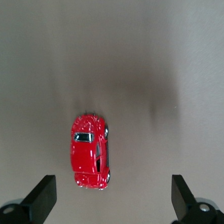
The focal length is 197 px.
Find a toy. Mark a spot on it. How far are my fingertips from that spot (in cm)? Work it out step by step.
Where the fingertips would meet: pixel (114, 178), depth: about 16.4 cm
Toy: pixel (90, 158), depth: about 19.1 cm
Forward = object depth - fingertip depth = 19.1 - 16.4 = 2.7 cm
Right of the fingertips: about -2.5 cm
Down from the fingertips: about -1.0 cm
Straight-line distance = sqrt(forward^2 + right^2 + down^2) = sqrt(2.7^2 + (-2.5)^2 + (-1.0)^2) = 3.8 cm
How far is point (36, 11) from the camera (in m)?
0.19
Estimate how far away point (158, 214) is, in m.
0.23
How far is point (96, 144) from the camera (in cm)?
19.1
